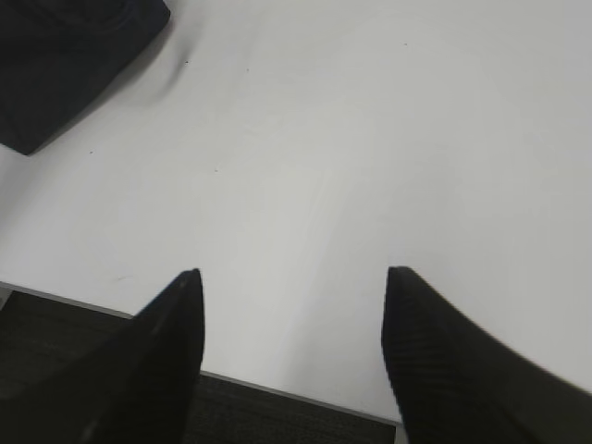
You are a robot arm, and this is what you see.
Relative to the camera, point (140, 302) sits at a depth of 345 mm.
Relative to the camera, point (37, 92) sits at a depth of 364 mm.
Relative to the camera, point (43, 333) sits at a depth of 1176 mm.
